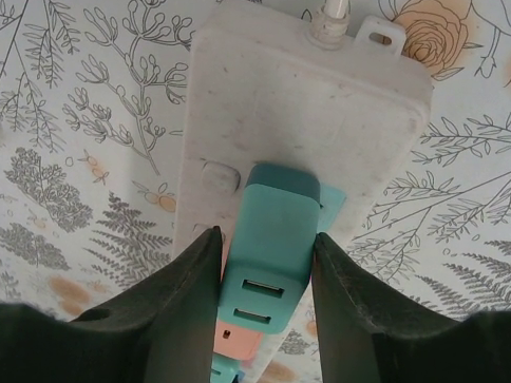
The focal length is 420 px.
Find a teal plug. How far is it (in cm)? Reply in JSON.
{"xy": [271, 215], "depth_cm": 13.5}
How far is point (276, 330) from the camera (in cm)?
14.4
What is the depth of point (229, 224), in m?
0.186
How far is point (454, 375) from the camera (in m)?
0.040
